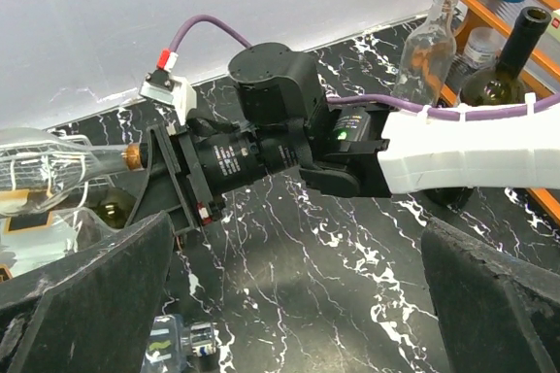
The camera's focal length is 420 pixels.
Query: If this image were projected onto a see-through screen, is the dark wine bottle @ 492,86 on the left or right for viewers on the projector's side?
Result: Right
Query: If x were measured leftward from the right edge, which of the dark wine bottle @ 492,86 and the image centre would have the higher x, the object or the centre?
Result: The centre
